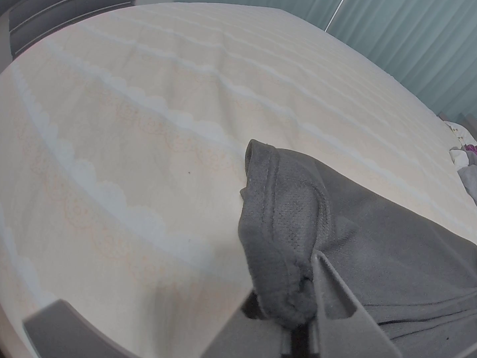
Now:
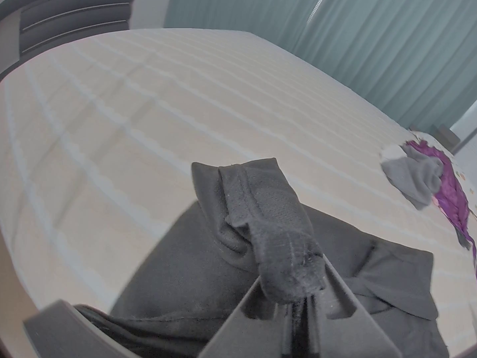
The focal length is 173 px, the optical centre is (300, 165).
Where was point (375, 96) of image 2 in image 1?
[410, 81]
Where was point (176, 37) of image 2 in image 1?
[226, 13]
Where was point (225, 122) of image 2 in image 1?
[383, 153]
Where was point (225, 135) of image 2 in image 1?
[394, 174]
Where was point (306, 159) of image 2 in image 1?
[437, 185]
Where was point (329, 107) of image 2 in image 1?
[404, 107]
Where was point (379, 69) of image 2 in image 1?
[415, 55]
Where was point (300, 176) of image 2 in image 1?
[443, 207]
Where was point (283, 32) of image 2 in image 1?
[315, 10]
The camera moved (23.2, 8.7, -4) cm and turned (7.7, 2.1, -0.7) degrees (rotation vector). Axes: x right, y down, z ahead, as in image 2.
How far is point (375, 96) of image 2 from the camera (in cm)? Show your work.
Match in image 1: (410, 81)
Lens distortion: too large to triangulate
Depth: about 143.1 cm
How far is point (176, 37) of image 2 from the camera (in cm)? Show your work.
Match in image 1: (226, 13)
Lens distortion: too large to triangulate
Depth: about 44.8 cm
